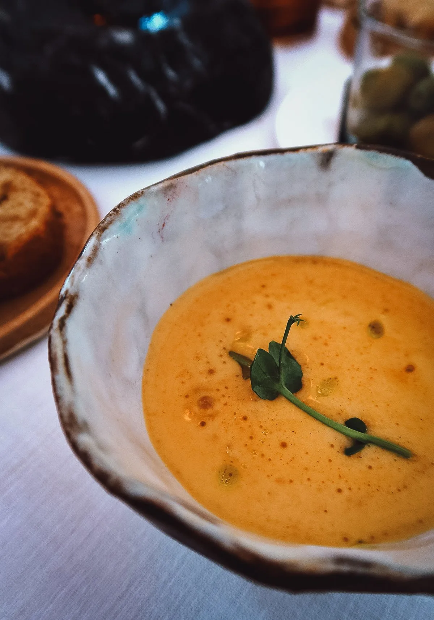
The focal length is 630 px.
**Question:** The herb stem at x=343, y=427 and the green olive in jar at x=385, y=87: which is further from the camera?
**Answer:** green olive in jar

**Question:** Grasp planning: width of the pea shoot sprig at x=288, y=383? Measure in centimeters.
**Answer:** 2

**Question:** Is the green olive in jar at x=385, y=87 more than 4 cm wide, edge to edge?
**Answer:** no

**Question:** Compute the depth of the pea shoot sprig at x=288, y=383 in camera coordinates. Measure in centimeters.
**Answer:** 16

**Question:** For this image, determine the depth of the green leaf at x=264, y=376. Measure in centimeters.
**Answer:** 16

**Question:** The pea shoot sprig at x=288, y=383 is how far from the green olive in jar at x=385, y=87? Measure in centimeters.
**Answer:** 14

